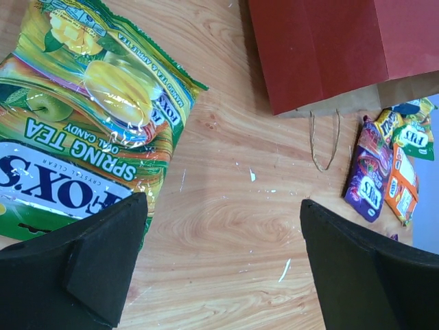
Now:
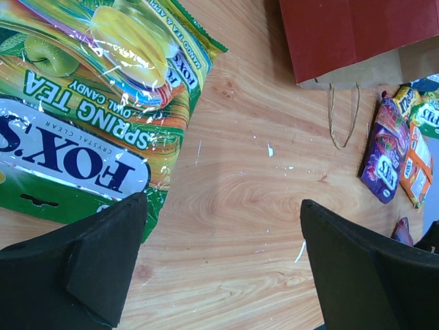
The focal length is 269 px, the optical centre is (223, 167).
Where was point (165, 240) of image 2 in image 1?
[151, 262]
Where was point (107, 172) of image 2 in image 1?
[96, 201]
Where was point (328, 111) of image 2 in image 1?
[310, 136]
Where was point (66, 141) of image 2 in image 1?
[60, 175]
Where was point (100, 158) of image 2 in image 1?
[90, 189]
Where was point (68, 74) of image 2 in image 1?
[63, 119]
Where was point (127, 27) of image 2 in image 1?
[115, 76]
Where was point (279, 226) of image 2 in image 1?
[262, 247]
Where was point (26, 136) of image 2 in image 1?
[25, 172]
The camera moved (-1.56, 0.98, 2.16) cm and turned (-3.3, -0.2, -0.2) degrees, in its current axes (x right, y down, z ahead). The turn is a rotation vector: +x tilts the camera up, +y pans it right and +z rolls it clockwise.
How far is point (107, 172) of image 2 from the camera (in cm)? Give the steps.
Same point in image 1: (96, 201)
Lens distortion: small
Corrected for the turn = (96, 201) rotated by (3.3, 0.2, 0.2) degrees = (98, 185)
Disparity in y = 185 - 172 = 13 px
Pixels from centre = 185 - 167 = 18 px
Depth = (focal length * move down - pixels from centre * move ahead) / disparity = (269 * 0.98 - 18 * 2.16) / 13 = (263.62 - 38.88) / 13 = 224.74 / 13 = 17.3 cm
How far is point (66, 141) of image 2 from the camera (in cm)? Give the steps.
Same point in image 1: (60, 175)
Lens distortion: small
Corrected for the turn = (60, 175) rotated by (3.3, 0.2, 0.2) degrees = (61, 159)
Disparity in y = 159 - 141 = 18 px
Pixels from centre = 159 - 167 = -8 px
Depth = (focal length * move down - pixels from centre * move ahead) / disparity = (269 * 0.98 - (-8) * 2.16) / 18 = (263.62 - (-17.28)) / 18 = 280.9 / 18 = 15.6 cm
